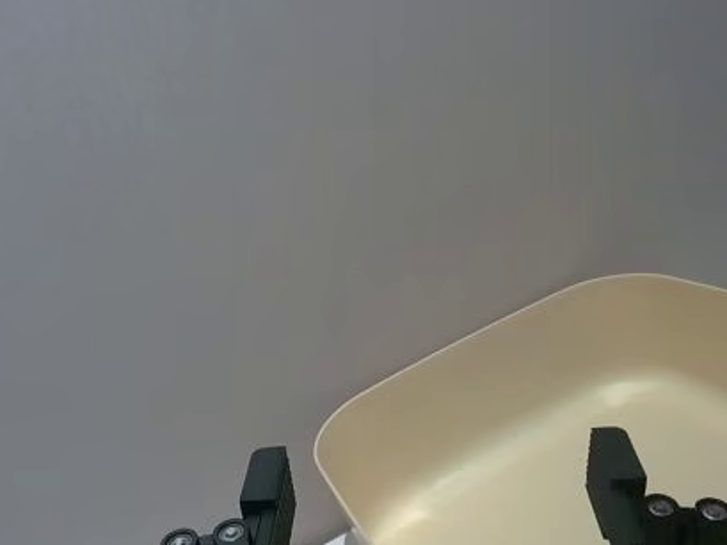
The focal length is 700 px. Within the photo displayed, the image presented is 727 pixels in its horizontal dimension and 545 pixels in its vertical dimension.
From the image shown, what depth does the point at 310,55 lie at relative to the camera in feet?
1.17

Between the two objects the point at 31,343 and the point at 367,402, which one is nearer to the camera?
the point at 31,343

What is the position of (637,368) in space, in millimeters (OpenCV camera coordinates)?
(182, 64, 452)

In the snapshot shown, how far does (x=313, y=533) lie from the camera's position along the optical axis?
1.331ft

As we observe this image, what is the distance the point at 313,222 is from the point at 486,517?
0.19m

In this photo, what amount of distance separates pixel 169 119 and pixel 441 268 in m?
0.17

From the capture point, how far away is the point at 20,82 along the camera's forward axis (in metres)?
0.31

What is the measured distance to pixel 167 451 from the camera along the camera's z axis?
1.193 feet

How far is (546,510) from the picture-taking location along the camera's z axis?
376 mm

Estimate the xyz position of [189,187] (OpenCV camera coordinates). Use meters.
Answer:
(-0.083, -0.040, 0.344)

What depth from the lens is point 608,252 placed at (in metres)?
0.46

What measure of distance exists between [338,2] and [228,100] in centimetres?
7.4

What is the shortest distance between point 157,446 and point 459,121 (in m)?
0.24

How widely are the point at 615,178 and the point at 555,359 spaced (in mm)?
124

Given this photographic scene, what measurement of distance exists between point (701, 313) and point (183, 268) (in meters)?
0.29

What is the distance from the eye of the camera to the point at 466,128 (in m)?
0.40

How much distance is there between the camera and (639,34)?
1.421 ft

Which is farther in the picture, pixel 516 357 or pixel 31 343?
pixel 516 357

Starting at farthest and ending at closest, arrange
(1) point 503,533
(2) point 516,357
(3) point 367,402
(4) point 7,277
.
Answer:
(2) point 516,357 > (3) point 367,402 > (1) point 503,533 > (4) point 7,277

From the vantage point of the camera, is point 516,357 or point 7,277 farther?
point 516,357

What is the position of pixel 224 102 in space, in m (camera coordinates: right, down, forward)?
(-0.065, -0.081, 0.343)

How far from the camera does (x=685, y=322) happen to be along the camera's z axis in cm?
41.7

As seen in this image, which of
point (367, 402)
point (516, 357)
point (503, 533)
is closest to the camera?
point (503, 533)
